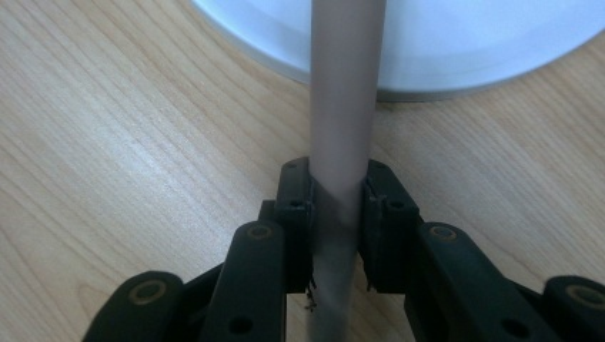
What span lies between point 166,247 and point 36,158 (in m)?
0.060

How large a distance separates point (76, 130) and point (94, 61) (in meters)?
0.027

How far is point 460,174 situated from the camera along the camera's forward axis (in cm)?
11.6

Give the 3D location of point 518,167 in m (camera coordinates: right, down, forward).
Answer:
(0.082, -0.001, 0.116)

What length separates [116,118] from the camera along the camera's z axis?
0.117 m

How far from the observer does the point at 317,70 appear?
6.9 cm

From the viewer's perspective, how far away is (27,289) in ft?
0.382

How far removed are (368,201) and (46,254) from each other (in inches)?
4.80

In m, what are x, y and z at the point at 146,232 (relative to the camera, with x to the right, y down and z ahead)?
(-0.059, 0.024, 0.117)

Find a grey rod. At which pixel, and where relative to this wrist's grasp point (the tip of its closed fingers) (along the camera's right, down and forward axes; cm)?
(341,107), offset (0.0, -2.1, -4.1)

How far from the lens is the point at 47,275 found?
0.116 metres

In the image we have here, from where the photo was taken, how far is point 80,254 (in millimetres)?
117

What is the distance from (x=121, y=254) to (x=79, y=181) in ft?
0.105

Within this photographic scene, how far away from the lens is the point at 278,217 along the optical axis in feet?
0.249

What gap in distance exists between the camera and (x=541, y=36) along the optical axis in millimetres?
104

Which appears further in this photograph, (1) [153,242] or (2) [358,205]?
(1) [153,242]

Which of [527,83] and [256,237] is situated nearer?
[256,237]
